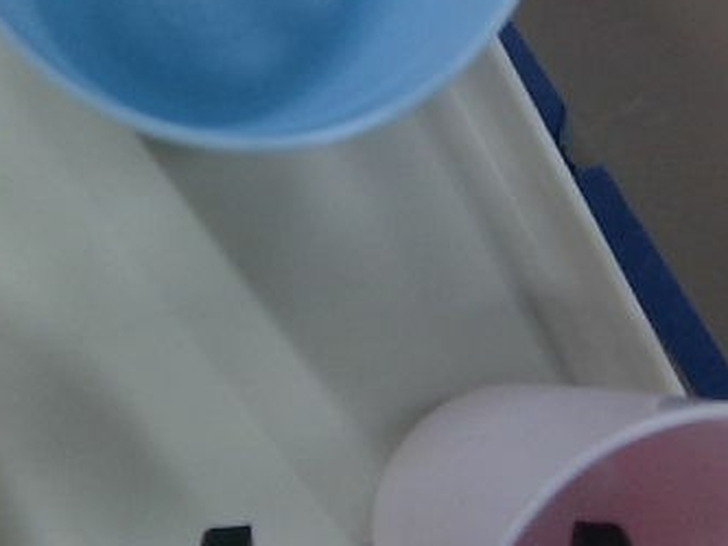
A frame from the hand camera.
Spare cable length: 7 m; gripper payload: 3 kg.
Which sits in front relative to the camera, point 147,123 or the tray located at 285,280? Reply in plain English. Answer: Point 147,123, I think.
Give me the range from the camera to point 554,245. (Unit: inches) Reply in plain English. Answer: It's roughly 8.6 inches from the lens.
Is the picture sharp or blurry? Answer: Rather blurry.
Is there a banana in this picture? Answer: No, there isn't.
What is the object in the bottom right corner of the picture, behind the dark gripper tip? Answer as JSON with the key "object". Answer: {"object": "pink cup"}
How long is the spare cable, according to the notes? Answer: The spare cable is 7 m long.
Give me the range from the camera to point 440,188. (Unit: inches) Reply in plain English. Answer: Roughly 8.4 inches from the viewpoint.
